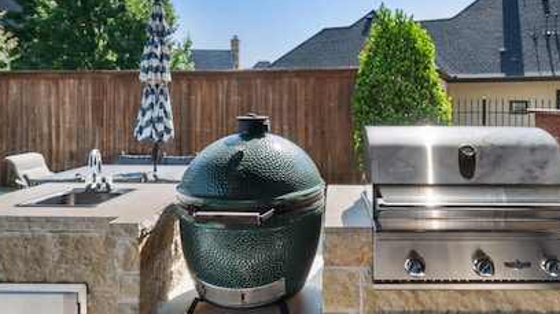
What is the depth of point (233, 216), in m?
1.867
